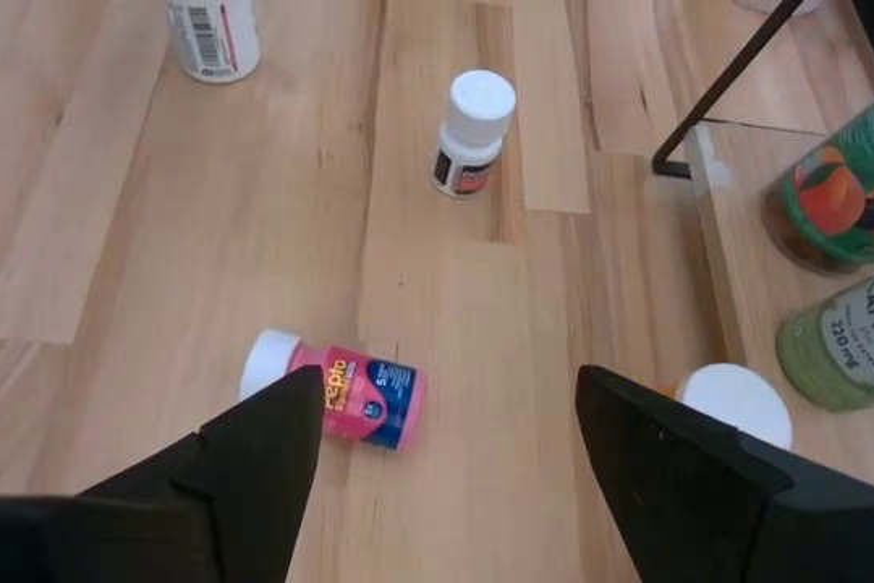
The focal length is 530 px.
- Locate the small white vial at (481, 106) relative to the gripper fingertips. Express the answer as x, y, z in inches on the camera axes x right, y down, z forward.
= (1.0, -4.3, 5.7)
